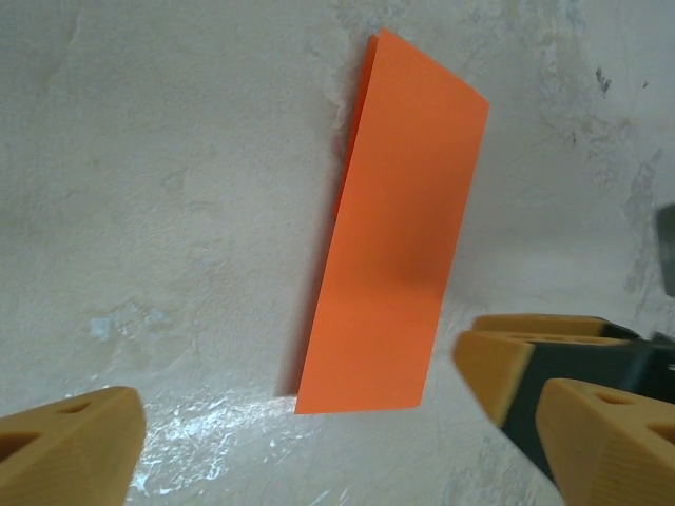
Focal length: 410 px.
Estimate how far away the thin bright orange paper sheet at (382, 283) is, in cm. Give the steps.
Real size ≈ 20.0 cm
Edge pixels: (354, 410), (432, 61)
Size in pixels = √((432 − 354)² + (410 − 61)²) = 358 px
Distance = focal length × real size ÷ size in pixels = 410 × 20.0 ÷ 358 = 22.9 cm
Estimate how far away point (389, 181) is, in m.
0.22
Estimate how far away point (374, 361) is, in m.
0.23
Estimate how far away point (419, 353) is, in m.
0.25
